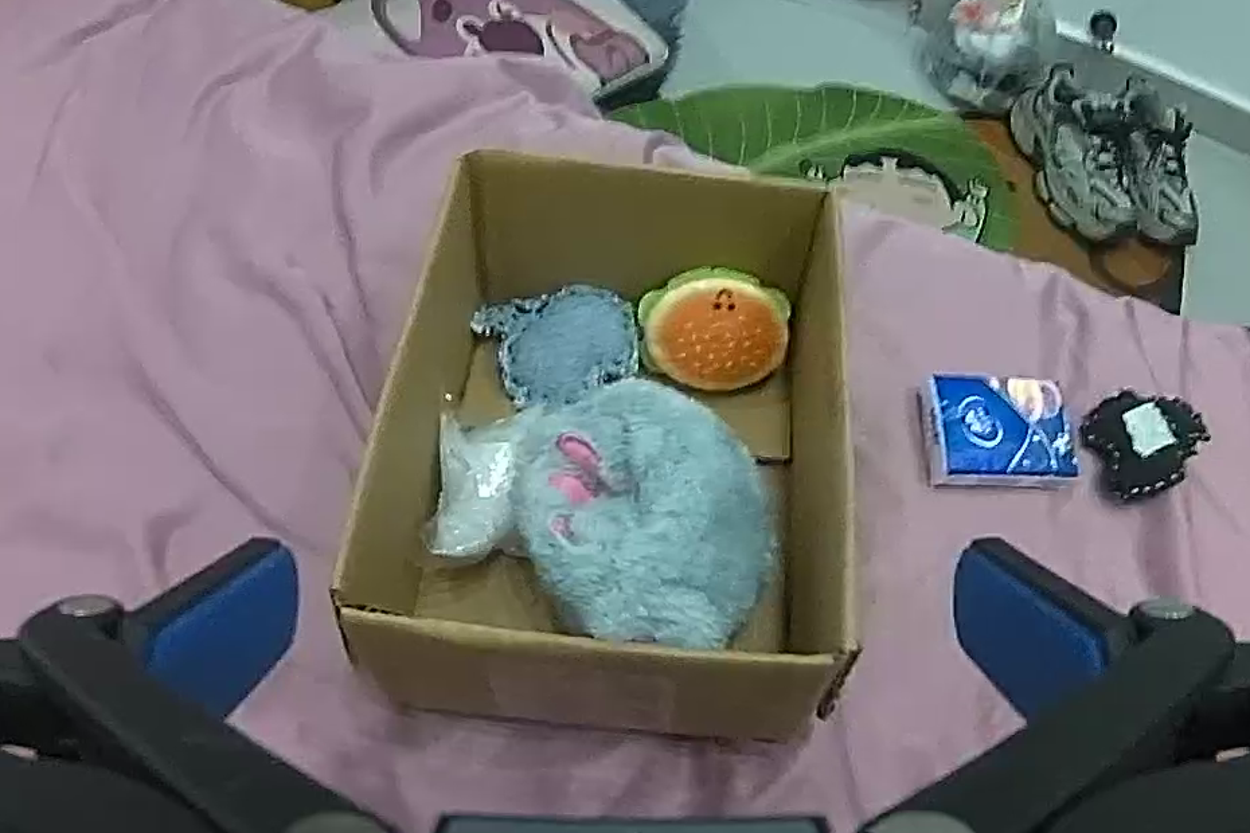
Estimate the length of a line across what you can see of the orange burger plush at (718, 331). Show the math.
Actual size ~ 6.2 cm
Edge pixels: (640, 331), (790, 331)
Size in the image = 790 - 640 = 150 px
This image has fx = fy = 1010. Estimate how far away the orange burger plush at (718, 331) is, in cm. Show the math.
Distance = focal length * actual size / size in the image = 1010 * 6.2 / 150 = 41.7 cm
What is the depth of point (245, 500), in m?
0.383
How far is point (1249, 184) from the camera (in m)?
1.320
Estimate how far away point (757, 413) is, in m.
0.423
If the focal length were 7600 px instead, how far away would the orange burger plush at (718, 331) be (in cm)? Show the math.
Distance = focal length * actual size / size in the image = 7600 * 6.2 / 150 = 314.1 cm
